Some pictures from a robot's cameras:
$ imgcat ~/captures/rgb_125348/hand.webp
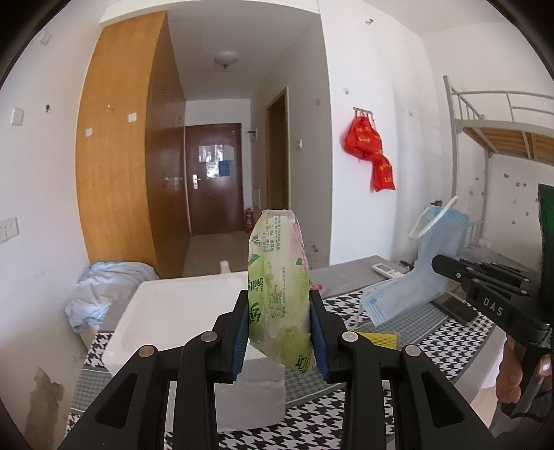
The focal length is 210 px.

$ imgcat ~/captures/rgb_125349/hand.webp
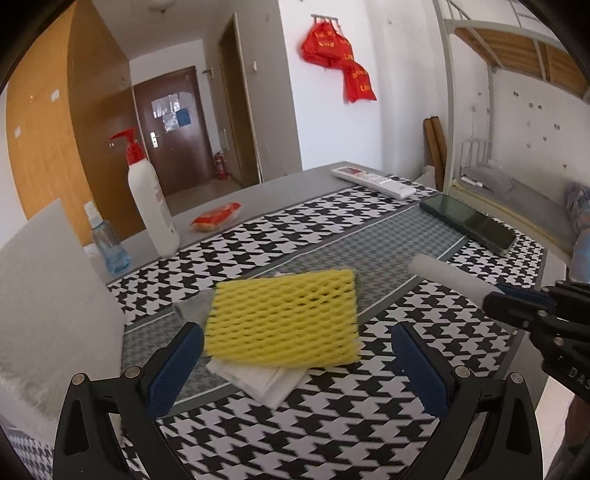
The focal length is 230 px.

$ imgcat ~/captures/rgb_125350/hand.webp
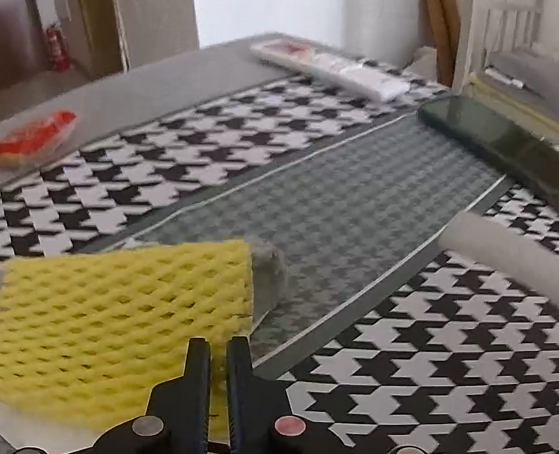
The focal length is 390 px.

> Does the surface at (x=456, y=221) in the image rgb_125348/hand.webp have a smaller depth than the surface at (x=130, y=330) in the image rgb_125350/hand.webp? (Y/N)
N
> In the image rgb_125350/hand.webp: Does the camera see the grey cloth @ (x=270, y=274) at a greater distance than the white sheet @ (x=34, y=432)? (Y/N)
Y
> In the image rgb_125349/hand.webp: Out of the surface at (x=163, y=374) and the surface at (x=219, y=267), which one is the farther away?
The surface at (x=219, y=267)
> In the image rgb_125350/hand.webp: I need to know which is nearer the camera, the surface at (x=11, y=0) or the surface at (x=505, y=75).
The surface at (x=505, y=75)
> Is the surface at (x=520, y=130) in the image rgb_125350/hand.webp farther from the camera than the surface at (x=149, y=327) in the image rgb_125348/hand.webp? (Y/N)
Y
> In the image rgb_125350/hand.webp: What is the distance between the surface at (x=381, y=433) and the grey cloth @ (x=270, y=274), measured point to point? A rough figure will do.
~3 inches
